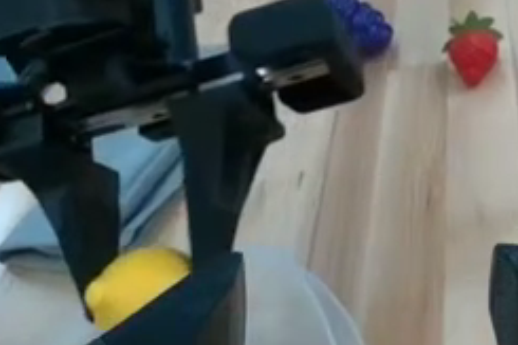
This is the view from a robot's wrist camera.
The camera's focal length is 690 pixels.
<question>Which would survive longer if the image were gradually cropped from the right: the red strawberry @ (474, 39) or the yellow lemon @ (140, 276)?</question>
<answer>The yellow lemon</answer>
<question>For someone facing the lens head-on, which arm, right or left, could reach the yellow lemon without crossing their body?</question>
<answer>Right</answer>
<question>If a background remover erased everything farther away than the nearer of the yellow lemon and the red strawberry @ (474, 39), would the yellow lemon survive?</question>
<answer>Yes</answer>
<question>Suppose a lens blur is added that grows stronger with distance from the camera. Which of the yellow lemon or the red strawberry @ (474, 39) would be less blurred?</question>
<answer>The yellow lemon</answer>
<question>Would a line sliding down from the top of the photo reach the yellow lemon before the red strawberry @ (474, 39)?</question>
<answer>No</answer>
